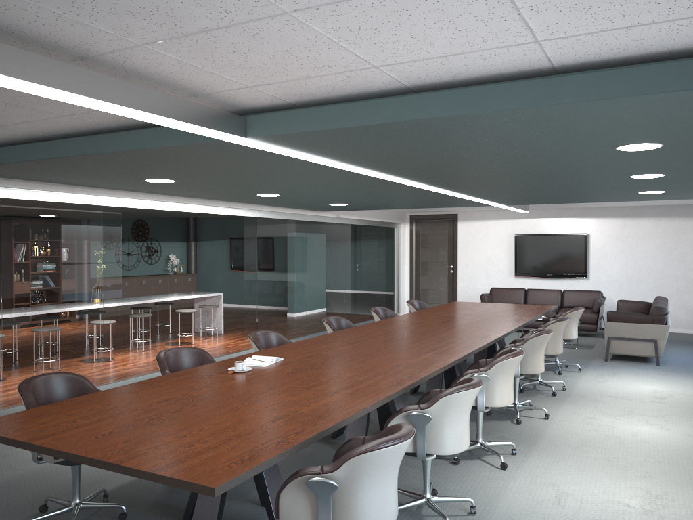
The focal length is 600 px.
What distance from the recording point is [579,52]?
88.9 inches

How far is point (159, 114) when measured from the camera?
2.61m

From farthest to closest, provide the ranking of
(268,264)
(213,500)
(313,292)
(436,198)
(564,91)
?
(313,292)
(268,264)
(436,198)
(213,500)
(564,91)

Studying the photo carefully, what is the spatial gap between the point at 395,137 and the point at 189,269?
12807mm

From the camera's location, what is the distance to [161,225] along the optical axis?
14.5m

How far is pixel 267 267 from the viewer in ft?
27.6

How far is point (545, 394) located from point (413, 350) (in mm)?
2269

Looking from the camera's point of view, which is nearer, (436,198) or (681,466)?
(681,466)

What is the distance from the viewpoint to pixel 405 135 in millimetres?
3059

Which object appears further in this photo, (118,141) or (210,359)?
(210,359)

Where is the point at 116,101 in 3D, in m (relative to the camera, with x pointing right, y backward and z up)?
(-0.92, -2.40, 0.63)

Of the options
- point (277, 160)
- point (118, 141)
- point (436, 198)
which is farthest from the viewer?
point (436, 198)

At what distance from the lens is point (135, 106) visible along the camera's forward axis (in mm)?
2486

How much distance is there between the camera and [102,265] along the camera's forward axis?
596 centimetres

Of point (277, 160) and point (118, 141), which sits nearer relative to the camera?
point (118, 141)

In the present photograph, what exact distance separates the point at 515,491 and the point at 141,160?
10.3 feet

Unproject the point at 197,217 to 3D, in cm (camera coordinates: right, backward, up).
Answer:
(-379, -1523, 107)

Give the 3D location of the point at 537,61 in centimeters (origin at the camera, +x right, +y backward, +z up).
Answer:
(75, -237, 78)

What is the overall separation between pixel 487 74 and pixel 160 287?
12.5 m

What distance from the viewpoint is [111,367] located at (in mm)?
6080

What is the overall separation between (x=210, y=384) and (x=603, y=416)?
3.57 metres

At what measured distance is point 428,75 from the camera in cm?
256

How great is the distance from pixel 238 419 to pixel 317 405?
0.40 m
